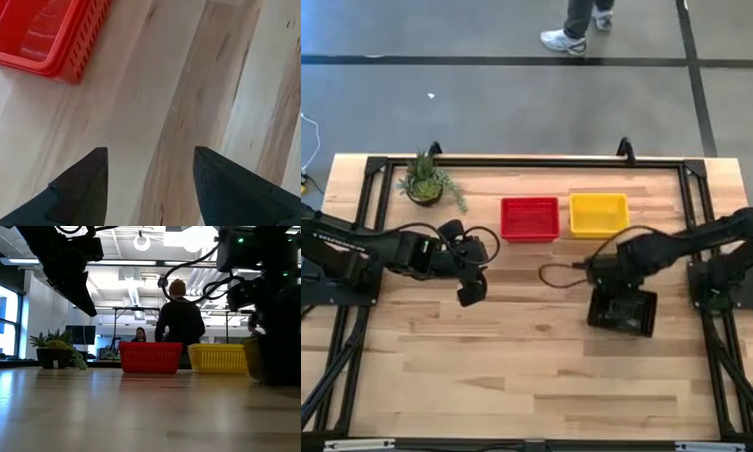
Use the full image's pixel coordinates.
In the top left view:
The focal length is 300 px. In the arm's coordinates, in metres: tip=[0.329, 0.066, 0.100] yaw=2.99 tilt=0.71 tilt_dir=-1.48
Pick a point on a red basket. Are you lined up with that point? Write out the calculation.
Red basket: pixel (27, 3)
Going straight down, the gripper lands at: (173, 188)
Error right in the picture ≈ -0.121 m
Error up in the picture ≈ 0.163 m
Picture right, in the arm's axes = (cos(yaw), sin(yaw)) = (cos(2.99), sin(2.99)) = (-0.989, 0.151)
Picture up, in the arm's axes = (-sin(yaw), cos(yaw)) = (-0.151, -0.989)
Move = error right × picture right + error up × picture up = -0.121 × (-0.989, 0.151) + 0.163 × (-0.151, -0.989) = (0.095, -0.179) m
Target = tip + move = (0.329, 0.066) + (0.095, -0.179) = (0.424, -0.113) m
Distance to move = √(0.095² + (-0.179)²) = 0.203 m
Lined up (within 0.02 m)? 0.203 ≥ 0.02, so no
